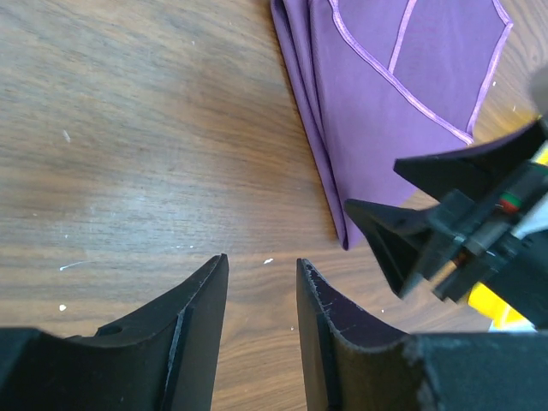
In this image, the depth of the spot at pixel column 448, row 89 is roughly 374 mm.
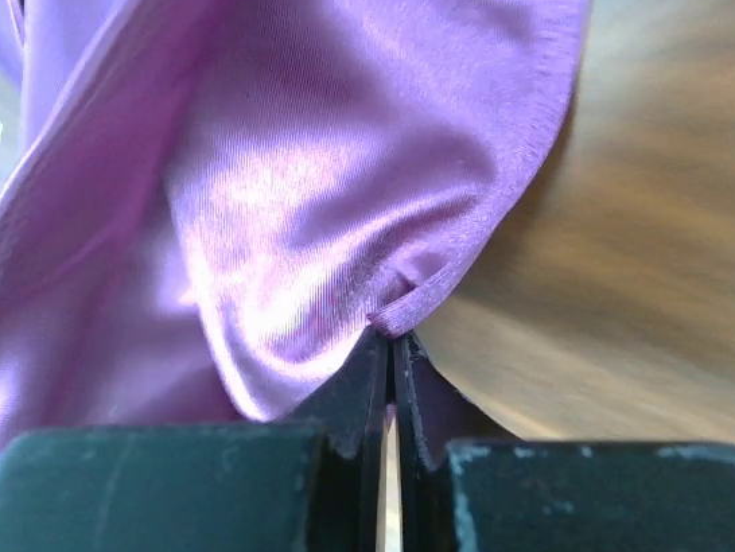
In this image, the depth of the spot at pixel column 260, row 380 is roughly 164 mm.
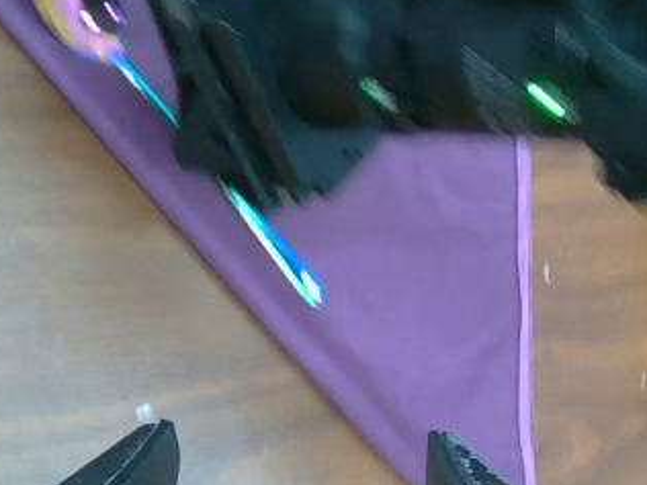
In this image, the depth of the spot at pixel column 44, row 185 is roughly 360 mm.
